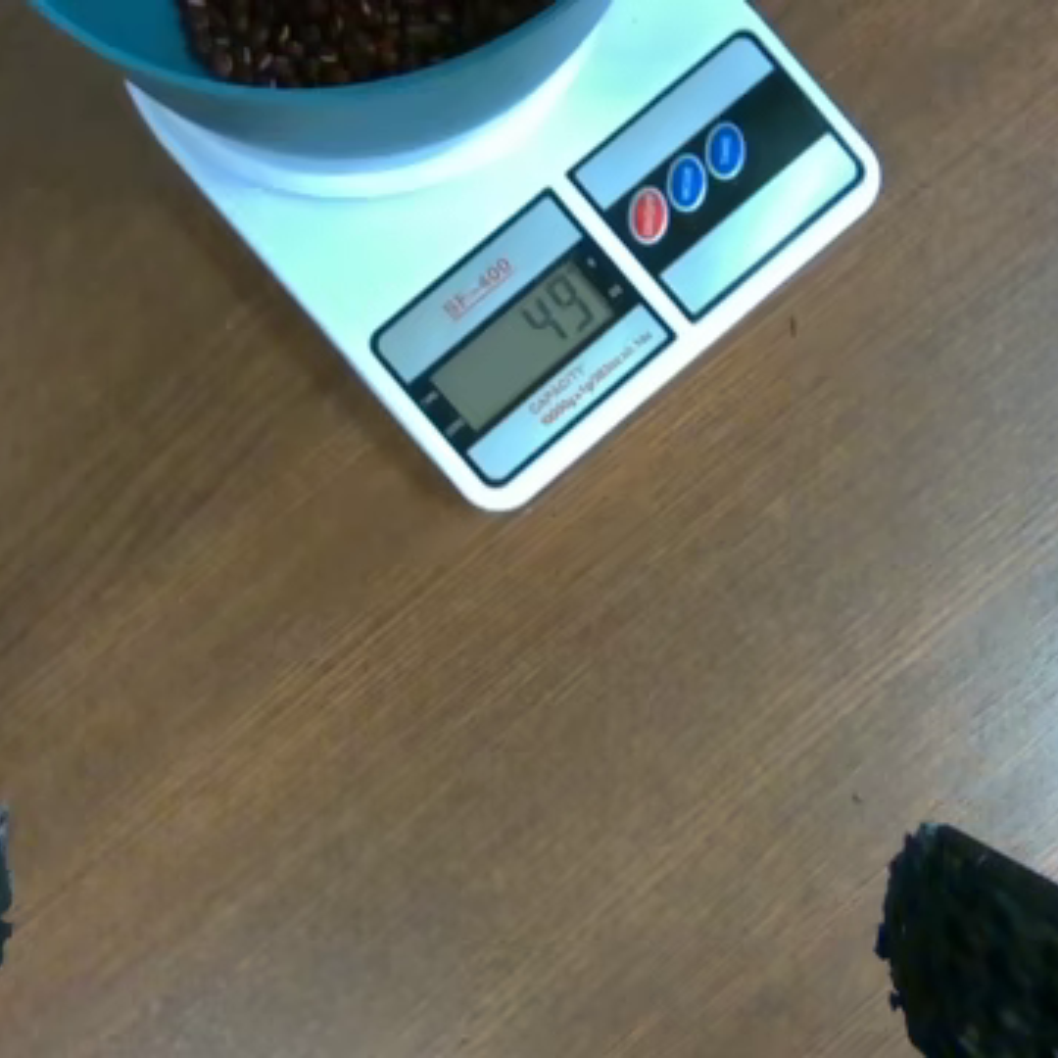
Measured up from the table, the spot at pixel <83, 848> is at 0 mm.
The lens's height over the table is 279 mm.
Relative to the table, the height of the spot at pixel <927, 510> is 0 mm.
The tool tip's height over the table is 181 mm.
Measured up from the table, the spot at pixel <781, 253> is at 16 mm.
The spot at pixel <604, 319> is 18 mm above the table.
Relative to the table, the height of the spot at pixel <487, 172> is 24 mm.
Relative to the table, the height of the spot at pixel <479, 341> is 20 mm.
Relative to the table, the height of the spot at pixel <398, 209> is 24 mm.
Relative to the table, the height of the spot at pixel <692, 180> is 20 mm.
